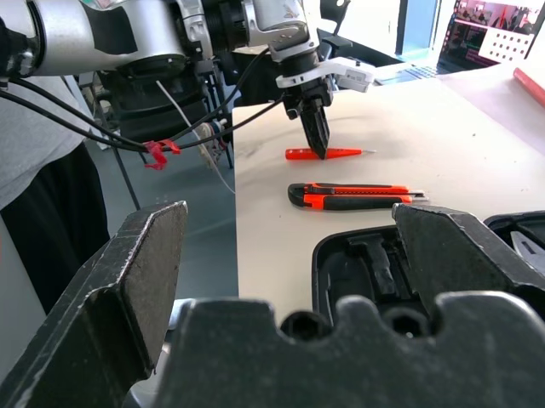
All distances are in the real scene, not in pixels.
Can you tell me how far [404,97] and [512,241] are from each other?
1.029 ft

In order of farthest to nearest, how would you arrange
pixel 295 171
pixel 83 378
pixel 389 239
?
1. pixel 295 171
2. pixel 389 239
3. pixel 83 378

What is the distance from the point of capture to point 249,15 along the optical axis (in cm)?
32.0

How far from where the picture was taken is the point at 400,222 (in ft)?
0.326

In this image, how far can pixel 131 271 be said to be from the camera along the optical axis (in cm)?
6.3

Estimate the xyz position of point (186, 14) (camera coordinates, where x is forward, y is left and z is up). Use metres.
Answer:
(0.308, 0.075, 0.175)

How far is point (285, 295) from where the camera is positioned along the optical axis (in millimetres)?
284

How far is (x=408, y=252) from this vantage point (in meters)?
0.095

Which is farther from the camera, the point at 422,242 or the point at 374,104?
the point at 374,104

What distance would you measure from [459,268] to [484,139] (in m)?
0.399

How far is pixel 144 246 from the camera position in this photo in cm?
6.9

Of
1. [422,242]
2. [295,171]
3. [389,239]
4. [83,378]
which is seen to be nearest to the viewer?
[83,378]

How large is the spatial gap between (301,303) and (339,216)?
0.361 ft

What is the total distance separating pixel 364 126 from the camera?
18.32 inches

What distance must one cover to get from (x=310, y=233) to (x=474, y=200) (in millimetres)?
160

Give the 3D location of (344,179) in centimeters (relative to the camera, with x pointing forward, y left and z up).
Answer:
(38.9, -8.8, 2.8)

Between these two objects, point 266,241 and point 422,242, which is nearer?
point 422,242

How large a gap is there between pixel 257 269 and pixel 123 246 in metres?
0.252

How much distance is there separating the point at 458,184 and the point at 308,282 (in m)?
0.190

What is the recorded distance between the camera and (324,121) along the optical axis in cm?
41.1

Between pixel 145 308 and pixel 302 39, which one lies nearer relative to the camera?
pixel 145 308

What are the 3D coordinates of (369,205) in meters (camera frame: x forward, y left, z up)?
(0.339, -0.102, -0.001)

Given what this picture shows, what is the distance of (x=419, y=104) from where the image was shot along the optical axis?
0.488 metres
